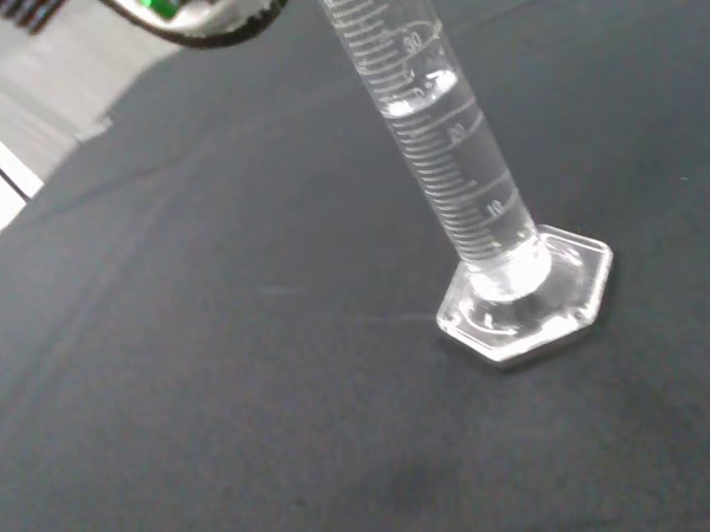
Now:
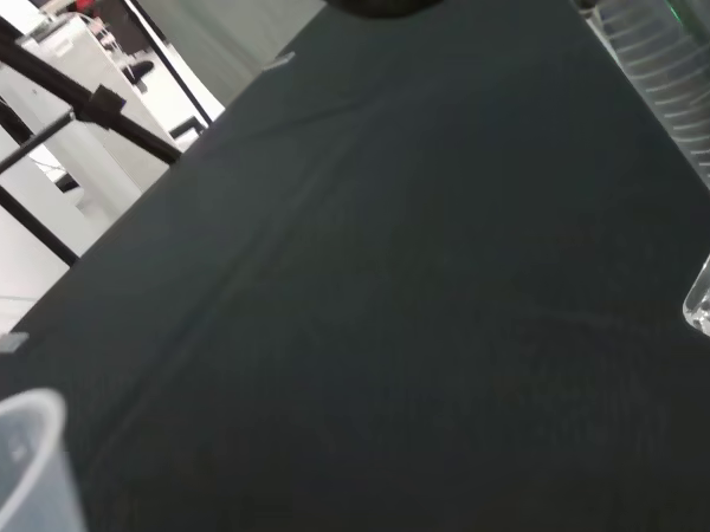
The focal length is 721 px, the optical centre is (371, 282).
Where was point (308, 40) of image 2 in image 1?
[127, 110]
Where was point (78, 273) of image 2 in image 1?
out of view
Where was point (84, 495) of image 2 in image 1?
out of view
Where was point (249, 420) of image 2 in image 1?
[73, 492]
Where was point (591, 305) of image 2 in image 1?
[413, 306]
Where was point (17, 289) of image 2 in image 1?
out of view
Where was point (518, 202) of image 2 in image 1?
[340, 225]
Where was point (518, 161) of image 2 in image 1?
[337, 188]
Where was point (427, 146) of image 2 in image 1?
[250, 188]
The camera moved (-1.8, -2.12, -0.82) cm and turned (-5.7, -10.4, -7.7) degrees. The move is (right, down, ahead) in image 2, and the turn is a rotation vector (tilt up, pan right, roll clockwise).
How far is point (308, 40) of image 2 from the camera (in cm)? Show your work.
In image 1: (127, 110)
Lens distortion: small
With the camera's turn undone = (127, 110) rotated by (5.7, 10.4, 7.7) degrees = (290, 18)
Disparity in y = 18 − 40 = -22 px
Pixels from centre = 18 − 282 = -264 px
Depth = (focal length × move down − pixels from centre × move ahead) / disparity = (721 × (-2.12) − (-264) × (-0.82)) / (-22) = (-1528.52 − 216.48) / (-22) = -1745 / (-22) = 79.3 cm
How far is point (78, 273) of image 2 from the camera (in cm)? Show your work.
In image 1: out of view, so can't triangulate
Depth by eye ≈ 59.9 cm
